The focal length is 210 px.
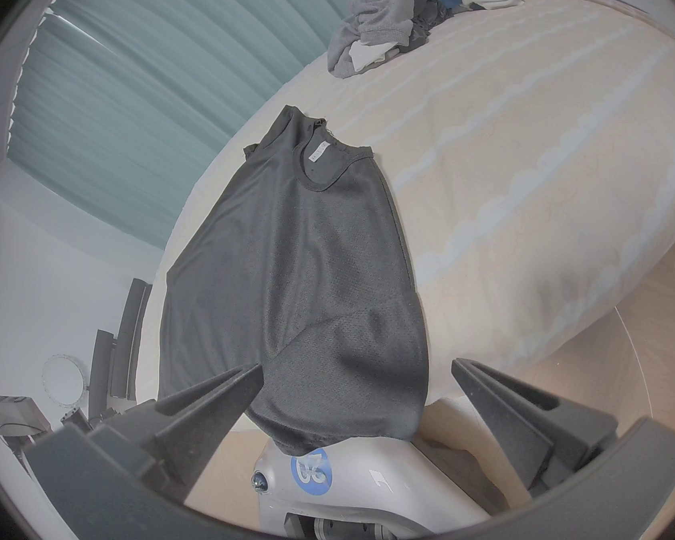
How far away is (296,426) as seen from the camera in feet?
0.495

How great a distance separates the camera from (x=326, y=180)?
8.36 inches

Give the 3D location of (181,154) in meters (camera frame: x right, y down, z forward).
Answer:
(-1.304, -0.924, 1.335)

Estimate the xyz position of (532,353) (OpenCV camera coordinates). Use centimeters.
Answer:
(10.6, 4.7, 8.1)

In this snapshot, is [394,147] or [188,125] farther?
[188,125]

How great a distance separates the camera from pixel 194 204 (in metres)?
0.828

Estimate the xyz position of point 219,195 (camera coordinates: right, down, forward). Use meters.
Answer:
(-0.340, -0.209, 0.532)

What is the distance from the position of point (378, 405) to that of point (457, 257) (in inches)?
4.19

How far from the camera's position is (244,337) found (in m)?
0.203

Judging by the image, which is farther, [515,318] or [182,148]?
[182,148]

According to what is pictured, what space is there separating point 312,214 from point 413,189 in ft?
0.332

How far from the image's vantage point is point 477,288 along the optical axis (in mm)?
97

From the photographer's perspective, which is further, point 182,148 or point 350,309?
point 182,148

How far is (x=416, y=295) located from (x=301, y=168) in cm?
22.6

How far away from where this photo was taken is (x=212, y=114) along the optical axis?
3.815 feet

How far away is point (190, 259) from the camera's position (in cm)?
43.9

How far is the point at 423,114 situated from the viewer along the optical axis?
0.168 m

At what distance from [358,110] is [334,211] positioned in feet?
0.620

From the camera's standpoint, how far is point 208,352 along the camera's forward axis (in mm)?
241

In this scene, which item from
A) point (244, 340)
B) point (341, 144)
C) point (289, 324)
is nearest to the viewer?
point (289, 324)

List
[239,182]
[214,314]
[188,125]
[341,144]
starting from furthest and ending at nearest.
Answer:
[188,125]
[239,182]
[214,314]
[341,144]

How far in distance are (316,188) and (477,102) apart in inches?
7.32

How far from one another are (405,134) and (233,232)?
285 mm
